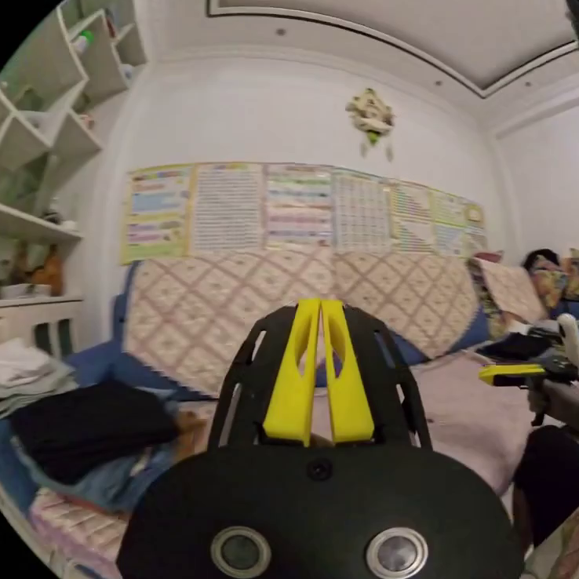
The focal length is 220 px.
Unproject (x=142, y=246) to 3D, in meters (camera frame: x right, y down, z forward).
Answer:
(-1.267, -0.367, 1.664)

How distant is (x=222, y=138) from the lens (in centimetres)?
180.5

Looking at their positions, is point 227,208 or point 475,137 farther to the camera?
point 475,137

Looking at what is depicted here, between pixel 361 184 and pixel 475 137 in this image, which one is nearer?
pixel 361 184

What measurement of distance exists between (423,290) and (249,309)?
1213 mm

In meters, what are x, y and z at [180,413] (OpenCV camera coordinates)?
(-0.495, 0.530, 0.820)

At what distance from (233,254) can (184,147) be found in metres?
1.37

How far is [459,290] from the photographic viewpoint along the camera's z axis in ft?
4.87

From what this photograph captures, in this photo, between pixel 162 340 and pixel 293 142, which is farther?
pixel 293 142

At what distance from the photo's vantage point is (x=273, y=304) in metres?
1.22

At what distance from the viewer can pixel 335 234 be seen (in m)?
1.92

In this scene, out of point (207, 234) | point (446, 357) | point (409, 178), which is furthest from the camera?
point (409, 178)

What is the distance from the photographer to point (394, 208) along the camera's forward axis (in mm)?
2032

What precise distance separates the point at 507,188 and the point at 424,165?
1.93 meters

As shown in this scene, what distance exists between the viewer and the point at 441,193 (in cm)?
215.6

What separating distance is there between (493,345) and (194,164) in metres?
2.85

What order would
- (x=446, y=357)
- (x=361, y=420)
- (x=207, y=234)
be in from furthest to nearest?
(x=207, y=234)
(x=446, y=357)
(x=361, y=420)

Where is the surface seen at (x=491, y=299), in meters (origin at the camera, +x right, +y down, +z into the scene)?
(1.971, 0.077, 1.575)

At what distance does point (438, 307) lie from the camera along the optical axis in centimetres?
137.6

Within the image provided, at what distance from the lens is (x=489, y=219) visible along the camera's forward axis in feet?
7.67

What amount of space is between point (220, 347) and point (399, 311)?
111.9 centimetres

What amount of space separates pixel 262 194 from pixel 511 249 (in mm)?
3738

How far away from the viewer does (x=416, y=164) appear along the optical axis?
2089mm
